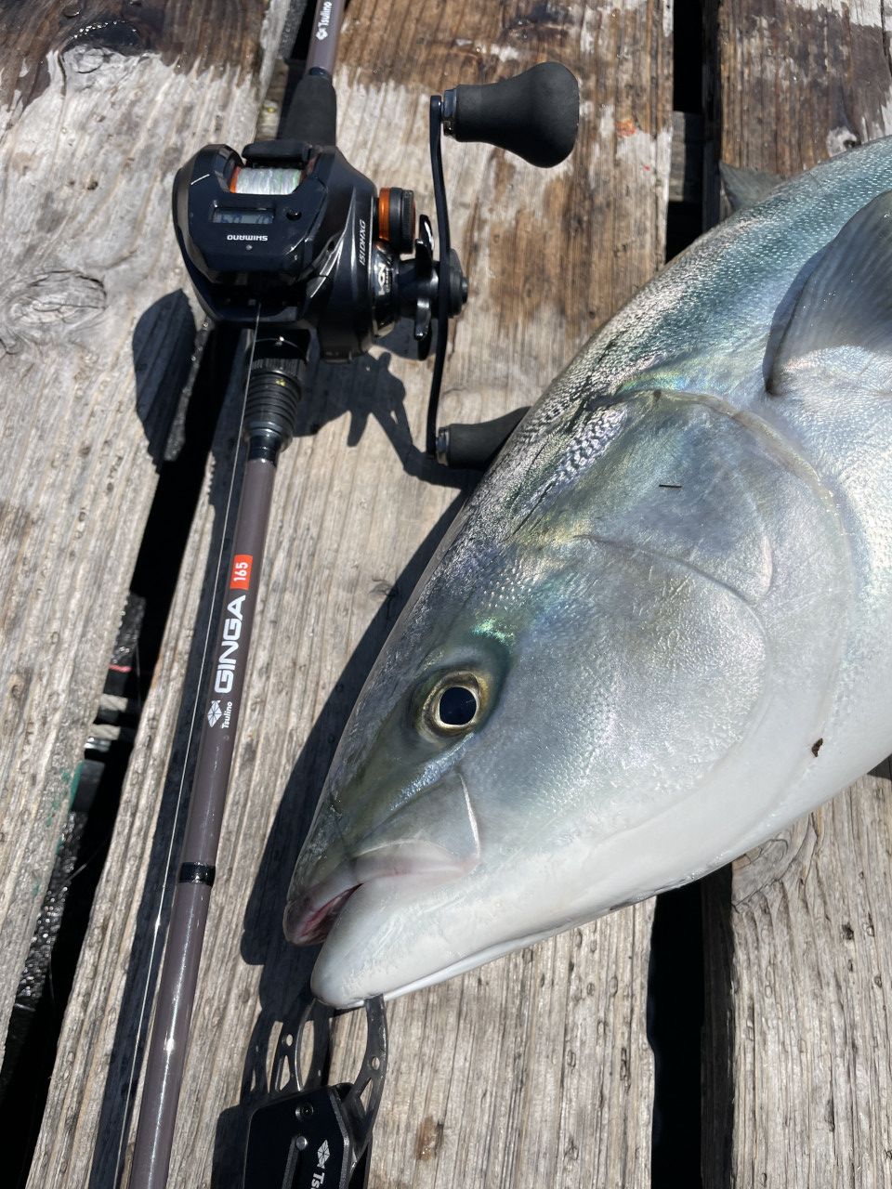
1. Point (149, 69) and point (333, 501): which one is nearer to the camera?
point (333, 501)
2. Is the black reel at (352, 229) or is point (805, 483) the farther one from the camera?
the black reel at (352, 229)
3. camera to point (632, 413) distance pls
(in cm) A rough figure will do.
29 cm
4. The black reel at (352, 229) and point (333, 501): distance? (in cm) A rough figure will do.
8 cm
